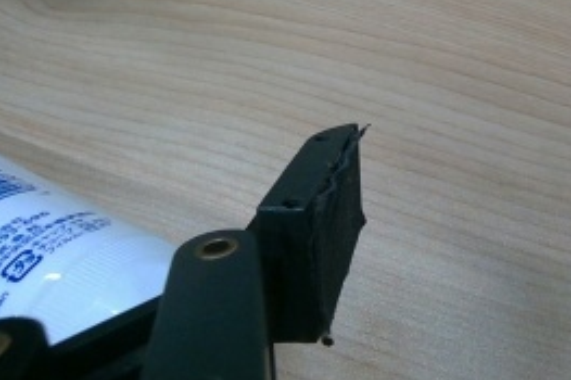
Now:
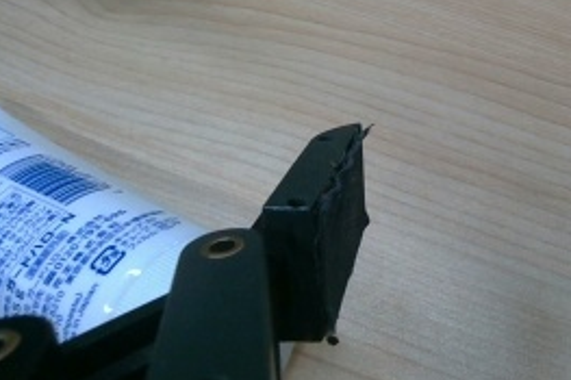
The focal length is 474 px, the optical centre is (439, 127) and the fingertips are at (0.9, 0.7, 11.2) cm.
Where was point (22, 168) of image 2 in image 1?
out of view
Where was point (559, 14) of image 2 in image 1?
[524, 3]
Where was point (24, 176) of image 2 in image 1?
out of view
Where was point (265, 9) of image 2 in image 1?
[221, 5]
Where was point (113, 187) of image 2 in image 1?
[40, 189]
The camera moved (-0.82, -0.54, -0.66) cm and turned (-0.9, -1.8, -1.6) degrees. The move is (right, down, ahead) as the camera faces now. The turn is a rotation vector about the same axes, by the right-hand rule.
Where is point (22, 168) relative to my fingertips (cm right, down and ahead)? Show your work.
Match in image 1: out of view, so can't triangulate
Estimated depth ≈ 13.0 cm
Right of the camera ≈ -11.6 cm
Down from the camera ≈ 1.1 cm
Offset = (right, down, depth) − fingertips = (-11.6, 1.1, 13.0) − (0.9, 0.7, 11.2) = (-12.5, 0.4, 1.8) cm
Between the fingers? no
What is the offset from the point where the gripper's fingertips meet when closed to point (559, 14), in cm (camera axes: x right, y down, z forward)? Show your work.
Match in image 1: (524, 3)
Lens distortion: small
Without the rotation = (524, 3) rotated by (0.9, 1.8, 1.6) degrees = (543, -3)
Shift in y = -3 − 14 = -17 px
Pixels from centre = -3 − 127 = -130 px
Depth = (focal length × move down − pixels from centre × move ahead) ÷ shift = (474 × (-0.54) − (-130) × (-0.66)) ÷ (-17) = (-255.96 − 85.8) ÷ (-17) = -341.76 ÷ (-17) = 20.1 cm
Right of the camera = (x − centre x) × depth ÷ focal length = (559 − 439) × 20.1 ÷ 474 = 5.1 cm
Down from the camera = (y − centre y) × depth ÷ focal length = (14 − 127) × 20.1 ÷ 474 = -4.8 cm
Offset = (right, down, depth) − fingertips = (5.1, -4.8, 20.1) − (0.9, 0.7, 11.2) = (4.2, -5.5, 8.9) cm
Between the fingers? no
